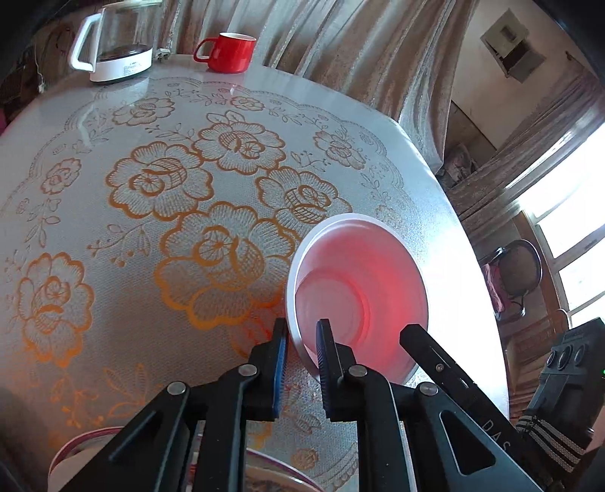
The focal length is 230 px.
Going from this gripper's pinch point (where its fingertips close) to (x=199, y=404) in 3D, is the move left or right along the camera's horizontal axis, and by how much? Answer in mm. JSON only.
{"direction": "left", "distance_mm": 34}

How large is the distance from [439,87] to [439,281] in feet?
5.604

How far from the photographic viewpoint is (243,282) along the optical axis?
172 millimetres

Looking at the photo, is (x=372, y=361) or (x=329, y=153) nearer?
(x=372, y=361)

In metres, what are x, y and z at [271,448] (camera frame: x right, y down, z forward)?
(-0.020, 0.127, 0.122)

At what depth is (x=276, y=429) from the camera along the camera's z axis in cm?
13.1

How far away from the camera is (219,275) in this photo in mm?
167

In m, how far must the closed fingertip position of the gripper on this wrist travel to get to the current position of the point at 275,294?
0.054

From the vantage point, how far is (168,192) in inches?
6.98

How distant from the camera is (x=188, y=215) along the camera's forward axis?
17.7 cm

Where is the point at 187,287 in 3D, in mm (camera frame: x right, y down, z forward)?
(-81, 16, 152)

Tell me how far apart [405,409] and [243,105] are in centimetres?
39.3

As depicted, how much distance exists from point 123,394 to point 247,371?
0.352 feet

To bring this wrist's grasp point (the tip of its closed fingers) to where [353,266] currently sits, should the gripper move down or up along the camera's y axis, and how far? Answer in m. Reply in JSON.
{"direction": "up", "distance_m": 0.033}

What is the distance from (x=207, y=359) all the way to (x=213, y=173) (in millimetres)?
171

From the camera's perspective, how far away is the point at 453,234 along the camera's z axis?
1.252ft

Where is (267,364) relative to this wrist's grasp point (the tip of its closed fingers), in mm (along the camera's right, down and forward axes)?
(-12, 3, -48)

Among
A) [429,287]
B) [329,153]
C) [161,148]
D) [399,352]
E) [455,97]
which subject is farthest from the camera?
[455,97]

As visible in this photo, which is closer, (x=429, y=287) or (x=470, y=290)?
(x=429, y=287)

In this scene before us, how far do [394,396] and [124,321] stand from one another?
161mm

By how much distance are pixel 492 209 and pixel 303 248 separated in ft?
7.550

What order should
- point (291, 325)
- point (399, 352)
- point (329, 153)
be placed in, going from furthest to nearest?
1. point (329, 153)
2. point (399, 352)
3. point (291, 325)

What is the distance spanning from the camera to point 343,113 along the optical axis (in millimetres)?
426

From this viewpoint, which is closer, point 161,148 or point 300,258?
point 300,258

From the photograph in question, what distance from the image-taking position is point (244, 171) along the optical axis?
8.87 inches

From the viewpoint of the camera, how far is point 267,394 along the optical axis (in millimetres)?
68

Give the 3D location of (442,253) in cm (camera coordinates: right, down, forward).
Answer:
(22.7, -1.8, 32.4)
